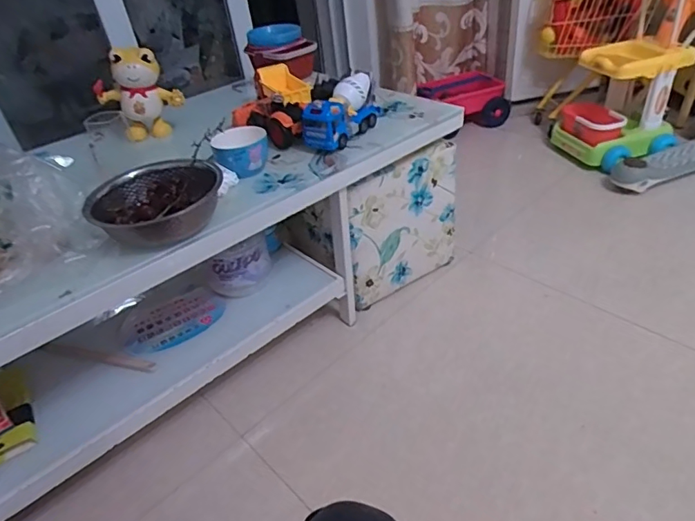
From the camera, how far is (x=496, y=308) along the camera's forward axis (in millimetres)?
1232

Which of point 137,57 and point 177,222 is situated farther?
point 137,57

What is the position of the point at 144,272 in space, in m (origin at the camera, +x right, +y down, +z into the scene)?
(-0.310, 0.018, 0.753)

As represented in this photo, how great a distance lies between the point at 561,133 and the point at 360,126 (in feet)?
3.40

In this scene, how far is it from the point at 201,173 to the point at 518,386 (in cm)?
75.9

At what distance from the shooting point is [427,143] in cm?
113.2

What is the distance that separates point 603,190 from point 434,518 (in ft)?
4.17

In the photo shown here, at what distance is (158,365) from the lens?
97.7 cm

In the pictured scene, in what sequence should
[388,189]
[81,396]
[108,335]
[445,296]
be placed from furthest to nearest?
[445,296]
[388,189]
[108,335]
[81,396]

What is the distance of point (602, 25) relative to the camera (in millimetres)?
1761

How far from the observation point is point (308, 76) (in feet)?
4.70

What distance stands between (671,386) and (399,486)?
1.967ft

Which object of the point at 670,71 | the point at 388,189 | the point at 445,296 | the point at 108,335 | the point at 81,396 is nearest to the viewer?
the point at 81,396

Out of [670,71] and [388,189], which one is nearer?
[388,189]

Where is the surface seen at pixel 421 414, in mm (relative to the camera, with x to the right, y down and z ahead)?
(150, 312, 1004)

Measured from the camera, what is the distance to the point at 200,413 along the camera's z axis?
103.1 centimetres

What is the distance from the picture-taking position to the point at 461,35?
6.949 feet

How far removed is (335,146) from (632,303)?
0.82 meters

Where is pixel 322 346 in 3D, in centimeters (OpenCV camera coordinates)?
(-5.8, 20.2, 116.0)

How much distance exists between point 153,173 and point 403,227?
587 mm

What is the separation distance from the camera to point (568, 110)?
1911mm

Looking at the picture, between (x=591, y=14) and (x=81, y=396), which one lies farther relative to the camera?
(x=591, y=14)

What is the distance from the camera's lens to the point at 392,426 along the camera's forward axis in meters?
0.99
